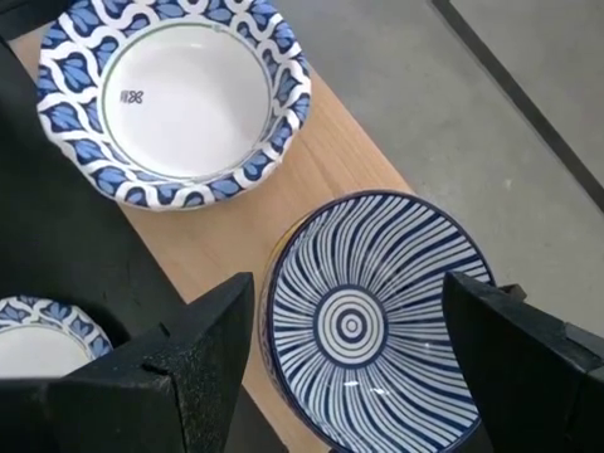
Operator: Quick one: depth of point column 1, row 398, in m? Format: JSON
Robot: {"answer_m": 0.036}
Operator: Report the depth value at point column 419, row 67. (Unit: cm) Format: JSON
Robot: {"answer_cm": 157.7}
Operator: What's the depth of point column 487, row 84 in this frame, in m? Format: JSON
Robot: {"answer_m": 1.589}
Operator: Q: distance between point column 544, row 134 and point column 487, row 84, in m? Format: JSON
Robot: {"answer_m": 0.294}
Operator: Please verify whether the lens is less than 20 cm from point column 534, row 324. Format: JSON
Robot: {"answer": true}
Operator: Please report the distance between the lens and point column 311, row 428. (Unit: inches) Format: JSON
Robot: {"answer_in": 6.3}
